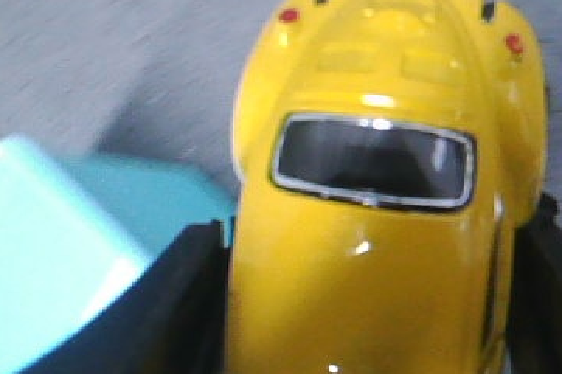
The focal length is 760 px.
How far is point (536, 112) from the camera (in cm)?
11.4
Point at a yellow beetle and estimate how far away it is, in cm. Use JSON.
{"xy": [390, 115], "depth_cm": 9.7}
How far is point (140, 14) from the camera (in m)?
0.386
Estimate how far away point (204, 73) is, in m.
0.368
